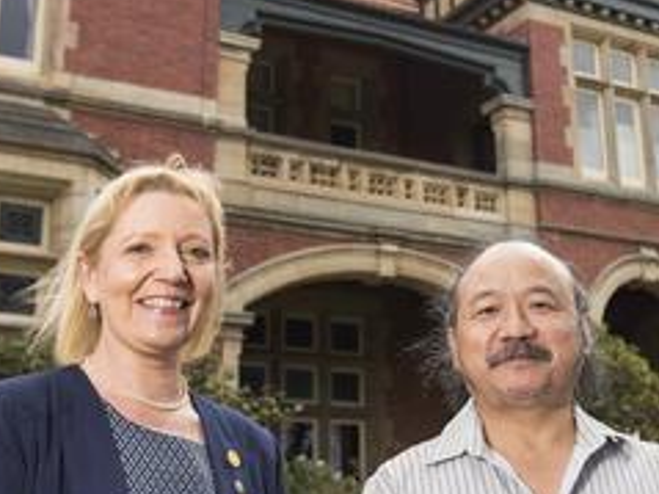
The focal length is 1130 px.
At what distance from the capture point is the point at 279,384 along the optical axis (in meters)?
16.0

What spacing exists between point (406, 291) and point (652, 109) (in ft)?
15.4

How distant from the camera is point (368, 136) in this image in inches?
688

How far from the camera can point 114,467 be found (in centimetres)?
262

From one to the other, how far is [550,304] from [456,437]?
0.44 meters

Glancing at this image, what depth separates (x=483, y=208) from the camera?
14968mm

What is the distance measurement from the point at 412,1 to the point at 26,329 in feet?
35.6

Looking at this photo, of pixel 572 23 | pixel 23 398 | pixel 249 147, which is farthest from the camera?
pixel 572 23

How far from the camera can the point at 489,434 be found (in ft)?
9.93

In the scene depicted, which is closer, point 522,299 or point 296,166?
point 522,299

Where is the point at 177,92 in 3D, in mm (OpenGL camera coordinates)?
(-1729, 1804, -13446)

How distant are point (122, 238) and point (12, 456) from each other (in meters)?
0.63

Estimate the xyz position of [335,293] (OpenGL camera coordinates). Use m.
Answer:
(0.11, -0.67, -16.50)

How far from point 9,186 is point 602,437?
9472 mm

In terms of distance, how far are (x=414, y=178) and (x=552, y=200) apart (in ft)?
6.89

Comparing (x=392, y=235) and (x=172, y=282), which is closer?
(x=172, y=282)

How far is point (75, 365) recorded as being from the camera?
289 cm

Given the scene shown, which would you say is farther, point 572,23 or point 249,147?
point 572,23

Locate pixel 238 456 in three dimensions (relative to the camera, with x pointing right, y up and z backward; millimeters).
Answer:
(-219, -521, -2907)

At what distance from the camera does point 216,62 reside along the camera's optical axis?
45.2 ft

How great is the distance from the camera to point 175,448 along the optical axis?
2.77 m

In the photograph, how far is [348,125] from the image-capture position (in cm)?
1738

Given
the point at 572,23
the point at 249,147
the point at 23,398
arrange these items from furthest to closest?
the point at 572,23 → the point at 249,147 → the point at 23,398
